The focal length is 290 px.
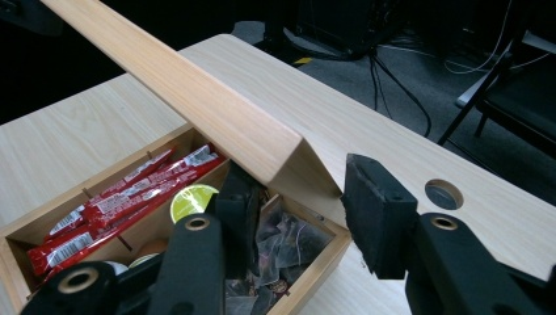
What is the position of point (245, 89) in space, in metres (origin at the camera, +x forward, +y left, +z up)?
(0.512, 0.057, 0.121)

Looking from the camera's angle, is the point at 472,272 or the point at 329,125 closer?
the point at 472,272

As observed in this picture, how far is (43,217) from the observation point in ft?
0.858

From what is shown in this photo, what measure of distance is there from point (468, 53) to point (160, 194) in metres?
2.179

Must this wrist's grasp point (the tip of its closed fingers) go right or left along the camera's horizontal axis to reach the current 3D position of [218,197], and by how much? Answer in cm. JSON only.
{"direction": "left", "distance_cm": 2.4}

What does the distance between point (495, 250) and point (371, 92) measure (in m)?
1.332

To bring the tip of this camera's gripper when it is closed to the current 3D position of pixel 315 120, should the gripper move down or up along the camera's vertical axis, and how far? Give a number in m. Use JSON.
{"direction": "up", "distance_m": 0.067}

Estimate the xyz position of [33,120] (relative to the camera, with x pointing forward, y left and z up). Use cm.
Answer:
(44.3, 38.2, 5.8)

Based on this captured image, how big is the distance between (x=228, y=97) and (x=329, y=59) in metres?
1.795

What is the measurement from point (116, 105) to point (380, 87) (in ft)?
4.724

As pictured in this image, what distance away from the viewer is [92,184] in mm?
282

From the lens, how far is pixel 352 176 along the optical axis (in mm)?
90

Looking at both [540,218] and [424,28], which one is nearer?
[540,218]

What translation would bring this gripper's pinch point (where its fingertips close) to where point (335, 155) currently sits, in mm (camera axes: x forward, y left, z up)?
(306, -76, 9)

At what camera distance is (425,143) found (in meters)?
0.443

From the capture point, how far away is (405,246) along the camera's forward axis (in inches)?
2.84

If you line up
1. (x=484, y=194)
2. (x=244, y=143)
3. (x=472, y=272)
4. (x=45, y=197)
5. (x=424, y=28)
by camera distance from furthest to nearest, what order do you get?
(x=424, y=28) > (x=484, y=194) > (x=45, y=197) > (x=244, y=143) > (x=472, y=272)

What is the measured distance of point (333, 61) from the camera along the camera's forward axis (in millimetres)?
1747

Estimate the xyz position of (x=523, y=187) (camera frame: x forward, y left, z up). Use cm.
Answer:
(118.8, -103.6, -12.5)

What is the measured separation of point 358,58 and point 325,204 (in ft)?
6.000

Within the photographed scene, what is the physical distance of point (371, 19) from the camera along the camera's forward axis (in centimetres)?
164.3

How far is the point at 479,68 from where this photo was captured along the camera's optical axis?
1.739m

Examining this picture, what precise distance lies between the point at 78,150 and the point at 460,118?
113.5 cm

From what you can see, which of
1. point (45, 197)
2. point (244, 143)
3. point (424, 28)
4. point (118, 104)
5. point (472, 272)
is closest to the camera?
point (472, 272)

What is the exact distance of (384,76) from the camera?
165.8 cm

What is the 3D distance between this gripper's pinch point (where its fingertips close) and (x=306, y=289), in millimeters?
152

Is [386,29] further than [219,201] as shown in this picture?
Yes
